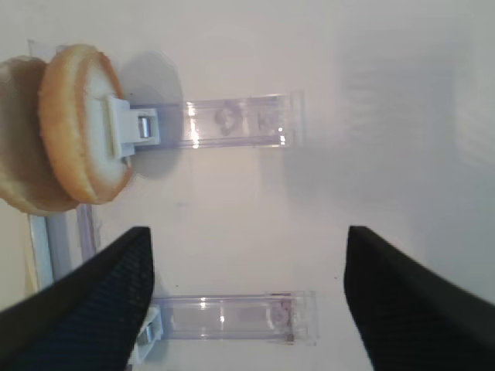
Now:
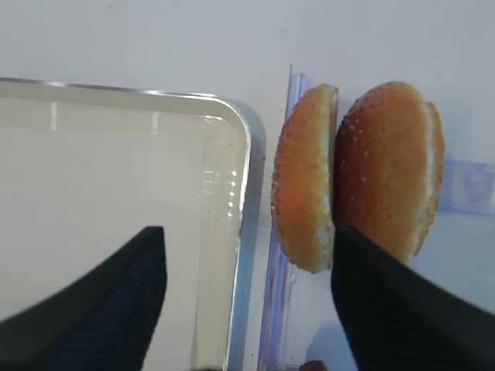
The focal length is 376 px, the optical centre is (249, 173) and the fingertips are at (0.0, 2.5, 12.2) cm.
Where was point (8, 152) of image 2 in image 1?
out of view
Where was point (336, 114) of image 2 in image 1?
[31, 79]
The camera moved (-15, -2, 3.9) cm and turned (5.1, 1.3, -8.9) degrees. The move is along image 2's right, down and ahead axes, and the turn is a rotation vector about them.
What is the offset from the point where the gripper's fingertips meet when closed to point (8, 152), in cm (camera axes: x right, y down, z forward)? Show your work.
In image 1: out of view, so can't triangulate
Depth by eye ≈ 27.7 cm
Right of the camera ≈ -17.6 cm
Down from the camera ≈ -1.5 cm
From the fingertips = (right, down, depth) - fingertips = (-17.6, -1.5, 27.7) - (0.0, 2.5, 12.2) = (-17.6, -4.0, 15.5) cm
Between the fingers? no
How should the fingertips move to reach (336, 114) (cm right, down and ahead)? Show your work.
In image 1: (31, 79)
Lens distortion: small
With the camera's turn undone = (31, 79) rotated by (-5.1, -1.3, 8.9) degrees = (39, 80)
Parallax in x = 39 - 336 = -297 px
Pixels from centre = 39 - 249 = -210 px
Depth = (focal length × move right - pixels from centre × move ahead) / parallax = (376 × (-15) - (-210) × 3.9) / (-297) = (-5640 - (-819)) / (-297) = -4821 / (-297) = 16.2 cm
Right of the camera = (x - centre x) × depth / focal length = (336 - 249) × 16.2 / 376 = 3.7 cm
Down from the camera = (y - centre y) × depth / focal length = (114 - 173) × 16.2 / 376 = -2.5 cm
From the fingertips = (right, down, depth) - fingertips = (3.7, -2.5, 16.2) - (0.0, 2.5, 12.2) = (3.7, -5.0, 4.0) cm
Between the fingers? no
